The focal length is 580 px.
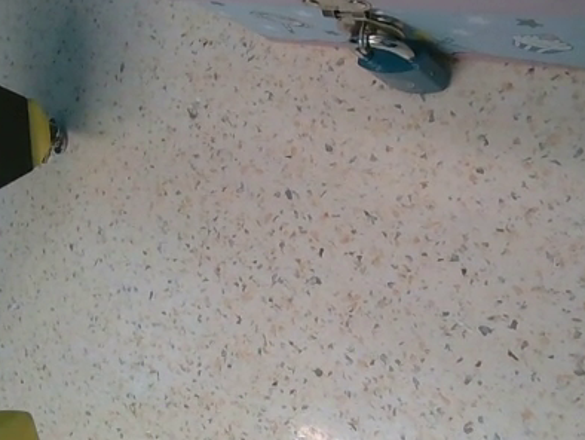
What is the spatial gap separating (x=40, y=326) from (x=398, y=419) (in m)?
0.23

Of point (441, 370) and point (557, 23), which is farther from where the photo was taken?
point (441, 370)

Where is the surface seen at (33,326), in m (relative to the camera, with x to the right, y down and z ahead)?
(-0.156, 0.064, 0.355)

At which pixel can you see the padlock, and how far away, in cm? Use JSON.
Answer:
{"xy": [404, 64], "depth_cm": 18.8}

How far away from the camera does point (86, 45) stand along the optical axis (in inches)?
13.35

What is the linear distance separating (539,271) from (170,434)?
0.622 ft

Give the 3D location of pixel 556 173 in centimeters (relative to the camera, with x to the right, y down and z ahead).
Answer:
(8.5, -1.5, 18.5)

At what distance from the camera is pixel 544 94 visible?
18.8 cm

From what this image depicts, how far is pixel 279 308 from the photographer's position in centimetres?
24.6

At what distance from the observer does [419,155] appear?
0.21 m

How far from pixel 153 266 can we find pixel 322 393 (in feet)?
0.37

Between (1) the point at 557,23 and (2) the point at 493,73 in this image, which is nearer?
(1) the point at 557,23

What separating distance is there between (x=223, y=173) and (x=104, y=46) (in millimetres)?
121

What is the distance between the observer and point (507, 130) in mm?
195

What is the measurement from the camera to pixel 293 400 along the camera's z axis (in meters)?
0.24

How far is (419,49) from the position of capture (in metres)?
0.19

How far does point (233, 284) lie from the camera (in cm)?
26.2
